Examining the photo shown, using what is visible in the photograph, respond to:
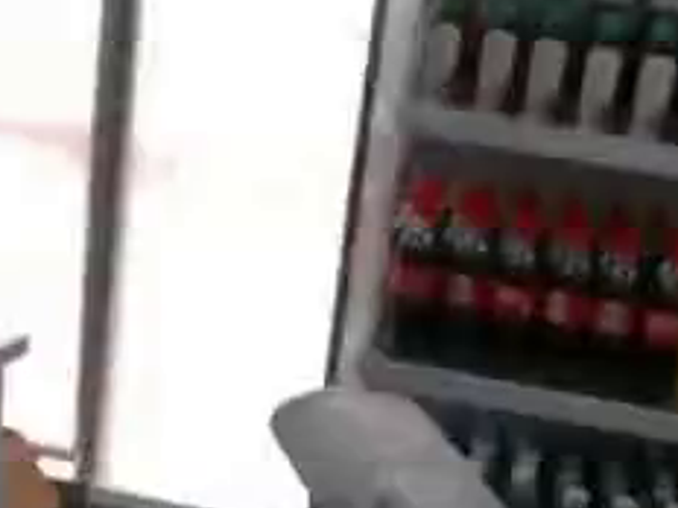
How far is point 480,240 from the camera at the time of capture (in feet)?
4.430

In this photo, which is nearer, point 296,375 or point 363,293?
point 363,293

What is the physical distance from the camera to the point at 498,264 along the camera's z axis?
52.74 inches

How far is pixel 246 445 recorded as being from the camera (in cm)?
212.5

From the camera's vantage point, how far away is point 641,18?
1307mm

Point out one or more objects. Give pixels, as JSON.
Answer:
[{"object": "grey shirt", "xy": [395, 494]}]

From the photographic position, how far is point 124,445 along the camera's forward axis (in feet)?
7.129

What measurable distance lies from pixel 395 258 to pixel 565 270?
9.41 inches

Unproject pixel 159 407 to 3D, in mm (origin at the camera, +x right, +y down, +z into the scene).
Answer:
(-395, 343, 2144)

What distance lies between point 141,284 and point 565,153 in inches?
43.24

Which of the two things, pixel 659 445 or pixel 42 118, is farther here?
pixel 42 118

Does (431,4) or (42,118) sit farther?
(42,118)

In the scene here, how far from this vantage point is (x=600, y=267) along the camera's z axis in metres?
1.325

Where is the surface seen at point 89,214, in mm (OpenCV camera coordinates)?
(-517, -77, 2066)

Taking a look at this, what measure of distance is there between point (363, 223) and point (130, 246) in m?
0.871

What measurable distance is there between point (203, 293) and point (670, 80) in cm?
113.0

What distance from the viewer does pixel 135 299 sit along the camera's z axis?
211.7 cm

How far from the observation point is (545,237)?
137.2 cm
